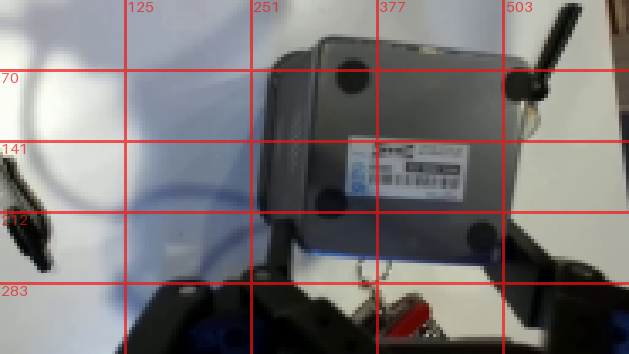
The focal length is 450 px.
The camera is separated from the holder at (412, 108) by 13.5 centimetres.
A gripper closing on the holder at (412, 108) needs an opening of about 6.7 centimetres.
